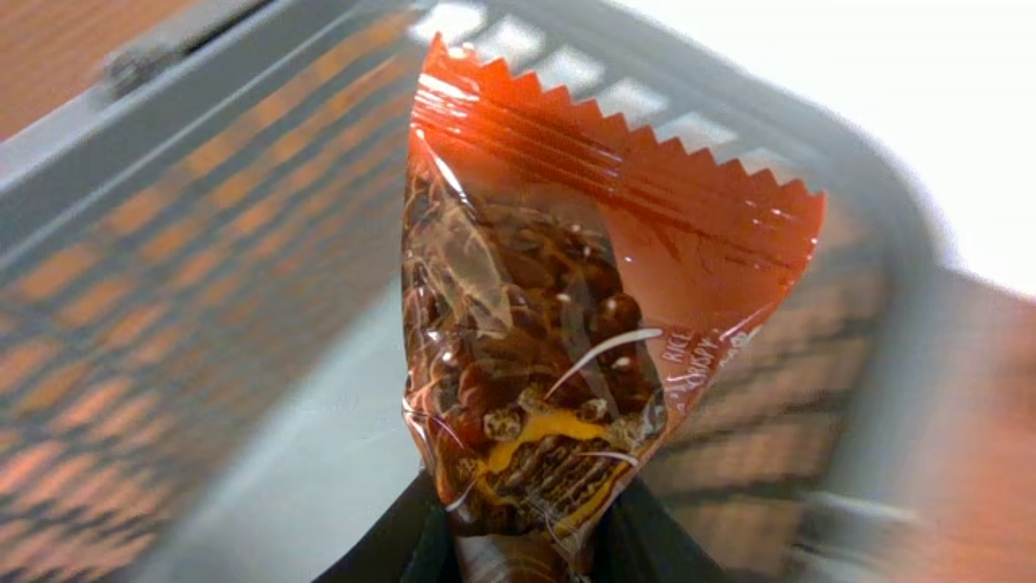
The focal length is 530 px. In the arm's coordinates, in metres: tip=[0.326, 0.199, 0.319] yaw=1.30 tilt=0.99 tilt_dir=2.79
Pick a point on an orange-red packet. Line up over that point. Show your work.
Orange-red packet: pixel (606, 256)
Spot straight below the gripper: (517, 477)
Error right in the image ~ 0.008 m
Error up in the image ~ 0.024 m
Image right, in the arm's axes = (cos(yaw), sin(yaw)) = (cos(1.30), sin(1.30)) = (0.267, 0.964)
Image up, in the arm's axes = (-sin(yaw), cos(yaw)) = (-0.964, 0.267)
Move = error right * image right + error up * image up = 0.008 * (0.267, 0.964) + 0.024 * (-0.964, 0.267) = (-0.021, 0.014) m
Target = tip + move = (0.326, 0.199) + (-0.021, 0.014) = (0.305, 0.213) m
Distance to move = sqrt((-0.021)**2 + 0.014**2) = 0.025 m
Lined up before the move (within 0.02 m)? 0.025 >= 0.02, so no
